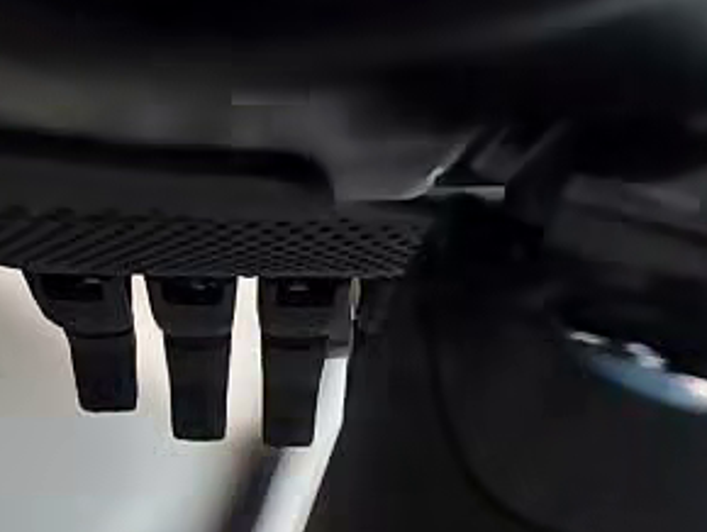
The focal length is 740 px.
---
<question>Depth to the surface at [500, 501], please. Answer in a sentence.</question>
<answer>The distance between the lens and the surface at [500, 501] is 5.8 centimetres.</answer>
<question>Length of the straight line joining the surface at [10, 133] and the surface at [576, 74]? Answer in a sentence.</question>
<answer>The Euclidean distance from the surface at [10, 133] to the surface at [576, 74] measures 4.4 centimetres.</answer>
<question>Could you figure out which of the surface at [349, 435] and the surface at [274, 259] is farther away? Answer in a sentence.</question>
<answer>Between the surface at [349, 435] and the surface at [274, 259], the more distant from the lens is the surface at [274, 259].</answer>
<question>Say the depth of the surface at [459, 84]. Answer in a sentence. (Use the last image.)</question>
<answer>Relative to the camera, the surface at [459, 84] sits at a depth of 5.7 centimetres.</answer>
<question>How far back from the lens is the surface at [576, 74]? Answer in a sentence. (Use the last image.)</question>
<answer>Relative to the camera, the surface at [576, 74] sits at a depth of 5.6 centimetres.</answer>
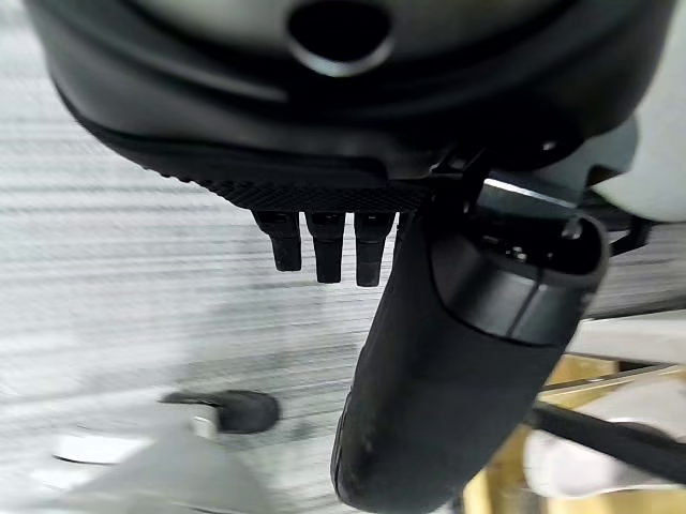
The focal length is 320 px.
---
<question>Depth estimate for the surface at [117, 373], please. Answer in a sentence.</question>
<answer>Along the camera's viewing axis, the surface at [117, 373] is 50.1 centimetres out.</answer>
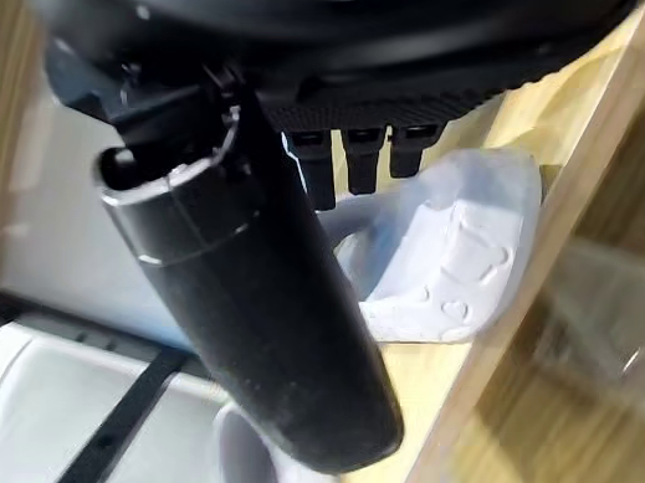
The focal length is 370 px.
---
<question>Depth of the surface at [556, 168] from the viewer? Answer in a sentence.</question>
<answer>The surface at [556, 168] appears at a camera distance of 12.0 centimetres.</answer>
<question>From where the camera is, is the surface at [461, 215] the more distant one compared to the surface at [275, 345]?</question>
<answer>yes</answer>
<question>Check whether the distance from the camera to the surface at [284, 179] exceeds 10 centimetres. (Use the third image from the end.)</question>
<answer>no</answer>
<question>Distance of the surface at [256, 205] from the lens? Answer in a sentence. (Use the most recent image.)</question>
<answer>The surface at [256, 205] sits 5.7 centimetres from the camera.</answer>
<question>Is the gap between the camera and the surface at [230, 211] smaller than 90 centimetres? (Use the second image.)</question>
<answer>yes</answer>
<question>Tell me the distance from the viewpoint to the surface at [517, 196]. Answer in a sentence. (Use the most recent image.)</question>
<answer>Along the camera's viewing axis, the surface at [517, 196] is 10.4 centimetres out.</answer>
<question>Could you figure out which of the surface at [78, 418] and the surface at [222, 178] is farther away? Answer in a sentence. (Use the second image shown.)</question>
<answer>From the camera's viewpoint, the farther of the surface at [78, 418] and the surface at [222, 178] is the surface at [78, 418].</answer>
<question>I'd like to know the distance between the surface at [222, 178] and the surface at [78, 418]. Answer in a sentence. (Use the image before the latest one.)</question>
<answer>The estimated distance from the surface at [78, 418] to the surface at [222, 178] is 62.0 centimetres.</answer>
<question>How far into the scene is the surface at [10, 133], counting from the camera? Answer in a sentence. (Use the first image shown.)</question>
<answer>The surface at [10, 133] lies at roughly 6.3 centimetres from the camera.</answer>
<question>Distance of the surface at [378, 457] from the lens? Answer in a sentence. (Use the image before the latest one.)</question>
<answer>Looking through the camera, the surface at [378, 457] is about 8.1 centimetres away.</answer>
